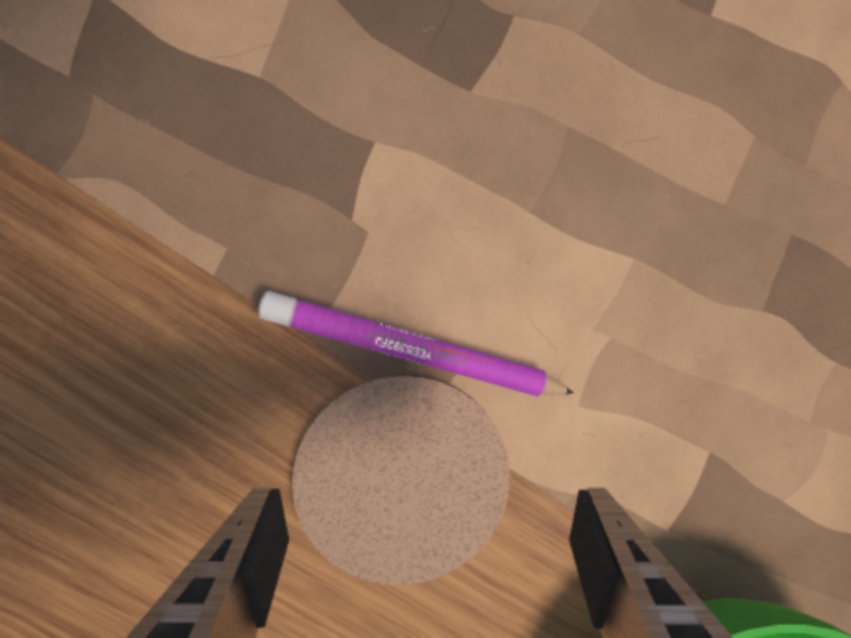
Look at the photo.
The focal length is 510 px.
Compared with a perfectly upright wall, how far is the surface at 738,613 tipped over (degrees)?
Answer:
16
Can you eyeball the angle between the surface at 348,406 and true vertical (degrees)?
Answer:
89
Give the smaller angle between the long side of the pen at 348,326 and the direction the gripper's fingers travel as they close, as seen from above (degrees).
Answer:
17
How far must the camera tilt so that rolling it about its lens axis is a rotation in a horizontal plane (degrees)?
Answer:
8
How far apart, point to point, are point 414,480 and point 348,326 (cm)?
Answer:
6.7
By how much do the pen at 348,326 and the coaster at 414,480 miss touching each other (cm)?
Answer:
0.5
